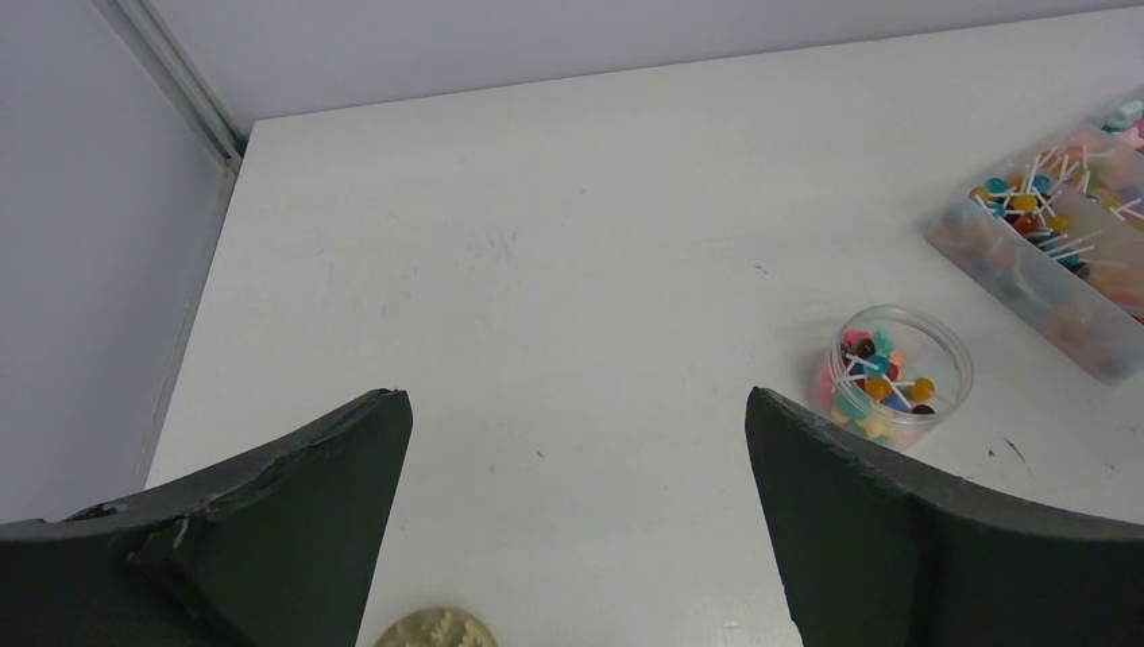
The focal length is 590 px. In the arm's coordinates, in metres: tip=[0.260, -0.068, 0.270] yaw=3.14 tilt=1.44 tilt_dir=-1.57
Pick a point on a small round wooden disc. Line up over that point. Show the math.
Small round wooden disc: at (443, 620)
Going straight down, the gripper lands at: (603, 579)
Error right in the image ~ -0.099 m
Error up in the image ~ -0.023 m
Image right, in the arm's axes = (cos(yaw), sin(yaw)) = (cos(3.14), sin(3.14)) = (-1.000, 0.002)
Image up, in the arm's axes = (-sin(yaw), cos(yaw)) = (-0.002, -1.000)
Move = error right * image right + error up * image up = -0.099 * (-1.000, 0.002) + (-0.023) * (-0.002, -1.000) = (0.099, 0.023) m
Goal = tip + move = (0.260, -0.068) + (0.099, 0.023) = (0.359, -0.045) m
Length of the move = sqrt(0.099**2 + 0.023**2) = 0.102 m
Lined up before moving (within 0.02 m)? 0.102 >= 0.02, so no
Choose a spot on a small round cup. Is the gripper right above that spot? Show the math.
Small round cup: at (919, 356)
Going straight down, the gripper lands at: (603, 579)
Error right in the image ~ 0.236 m
Error up in the image ~ 0.149 m
Image right, in the arm's axes = (cos(yaw), sin(yaw)) = (cos(3.14), sin(3.14)) = (-1.000, 0.002)
Image up, in the arm's axes = (-sin(yaw), cos(yaw)) = (-0.002, -1.000)
Move = error right * image right + error up * image up = 0.236 * (-1.000, 0.002) + 0.149 * (-0.002, -1.000) = (-0.236, -0.149) m
Goal = tip + move = (0.260, -0.068) + (-0.236, -0.149) = (0.024, -0.217) m
Length of the move = sqrt((-0.236)**2 + (-0.149)**2) = 0.279 m
Lined up (within 0.02 m)? 0.279 >= 0.02, so no
